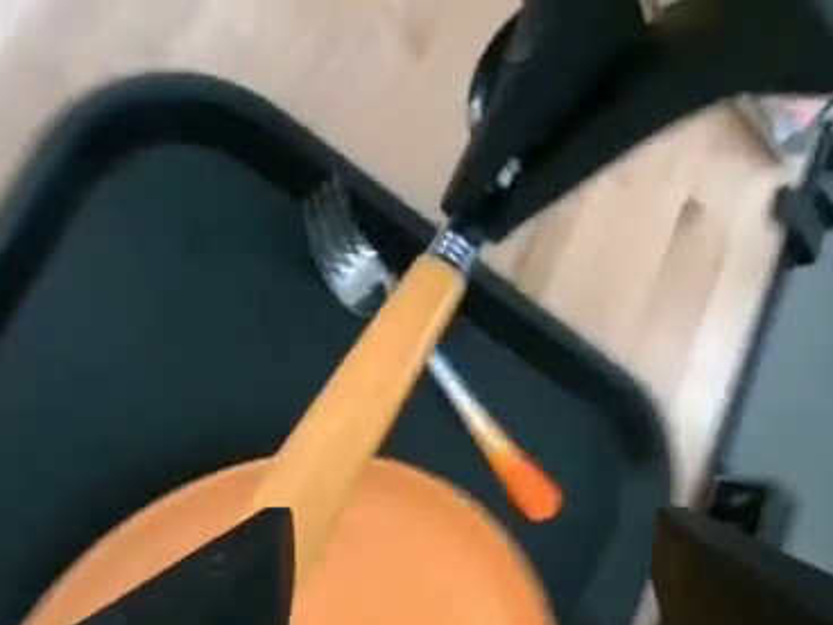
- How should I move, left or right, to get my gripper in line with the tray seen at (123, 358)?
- To reach the tray seen at (123, 358), the hand has to go left.
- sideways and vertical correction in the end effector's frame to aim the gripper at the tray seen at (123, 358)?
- The in-plane displacement from the gripper axis to the tray seen at (123, 358) amounts to 0.120 meters left and 0.021 meters down.
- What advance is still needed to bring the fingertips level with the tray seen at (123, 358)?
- Along the tool axis, the tray seen at (123, 358) sits beyond the tool tip by 0.177 meters.
